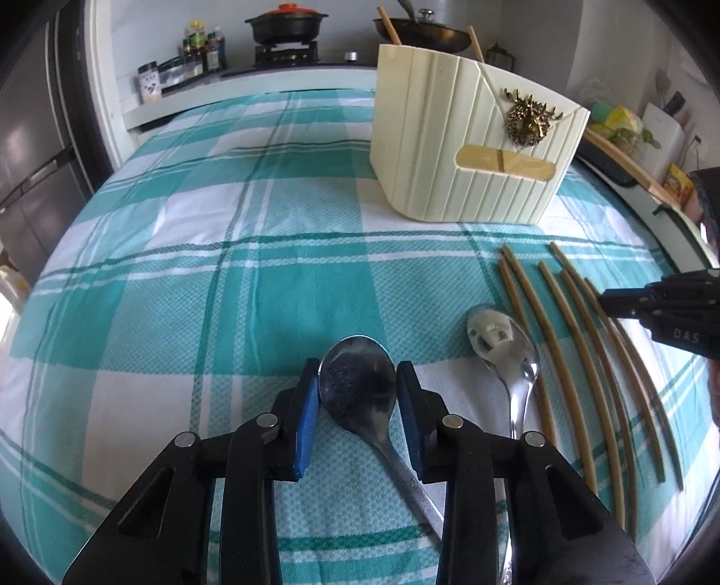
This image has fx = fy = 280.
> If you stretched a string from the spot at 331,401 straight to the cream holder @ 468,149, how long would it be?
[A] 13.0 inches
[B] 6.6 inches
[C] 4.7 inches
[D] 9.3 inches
B
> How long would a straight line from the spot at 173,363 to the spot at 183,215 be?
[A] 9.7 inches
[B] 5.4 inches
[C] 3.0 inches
B
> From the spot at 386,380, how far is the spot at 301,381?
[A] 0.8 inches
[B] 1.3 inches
B
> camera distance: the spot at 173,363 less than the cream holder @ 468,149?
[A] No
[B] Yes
B
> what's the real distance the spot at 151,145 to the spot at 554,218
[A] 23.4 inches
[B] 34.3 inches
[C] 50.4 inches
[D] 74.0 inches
A
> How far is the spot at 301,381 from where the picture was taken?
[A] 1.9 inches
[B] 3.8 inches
B
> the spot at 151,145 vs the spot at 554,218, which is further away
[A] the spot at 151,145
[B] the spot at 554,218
A
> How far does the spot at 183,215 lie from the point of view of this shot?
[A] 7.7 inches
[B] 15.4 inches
A
